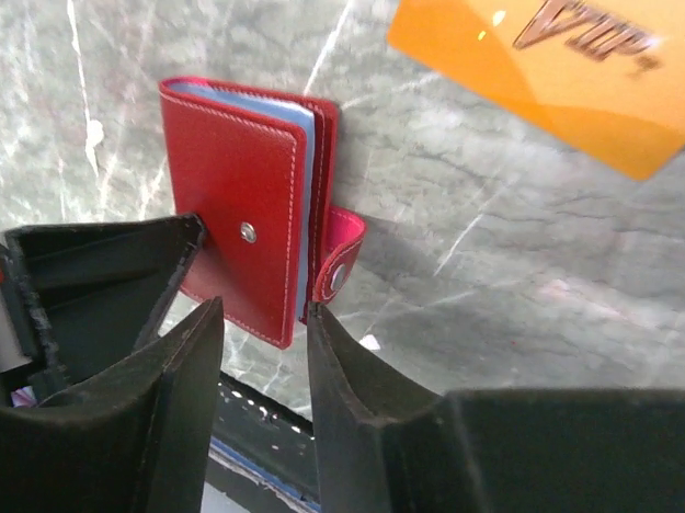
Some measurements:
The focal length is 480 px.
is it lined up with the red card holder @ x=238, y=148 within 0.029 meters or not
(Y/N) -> Y
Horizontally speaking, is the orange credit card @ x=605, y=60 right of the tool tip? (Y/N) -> Y
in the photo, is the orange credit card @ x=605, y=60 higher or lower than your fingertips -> higher
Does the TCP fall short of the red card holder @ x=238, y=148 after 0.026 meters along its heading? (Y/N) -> Y
